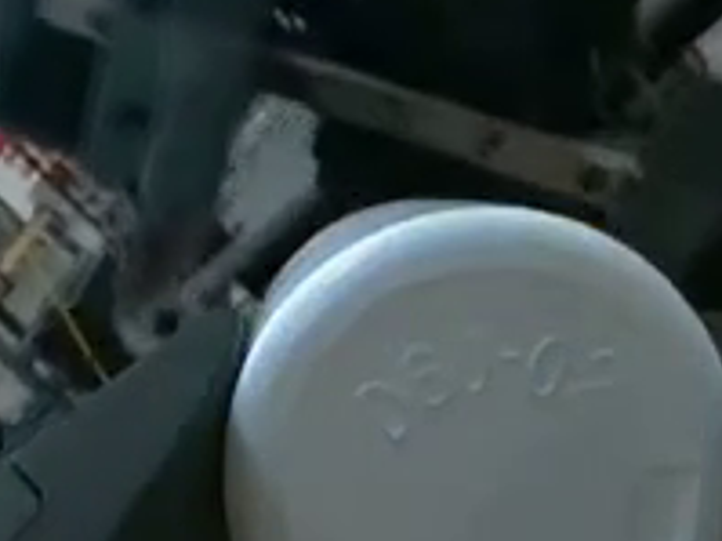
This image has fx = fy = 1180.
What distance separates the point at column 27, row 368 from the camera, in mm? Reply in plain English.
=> The point at column 27, row 368 sits 4071 mm from the camera.
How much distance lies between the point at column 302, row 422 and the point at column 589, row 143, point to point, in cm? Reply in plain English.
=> The Euclidean distance from the point at column 302, row 422 to the point at column 589, row 143 measures 15.3 cm.
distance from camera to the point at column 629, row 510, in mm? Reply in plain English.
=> The depth of the point at column 629, row 510 is 87 mm.
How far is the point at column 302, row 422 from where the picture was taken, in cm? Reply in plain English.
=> The point at column 302, row 422 lies at roughly 8.5 cm from the camera.
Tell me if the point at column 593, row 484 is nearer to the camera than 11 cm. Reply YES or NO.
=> YES
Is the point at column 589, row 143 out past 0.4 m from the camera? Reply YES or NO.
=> NO
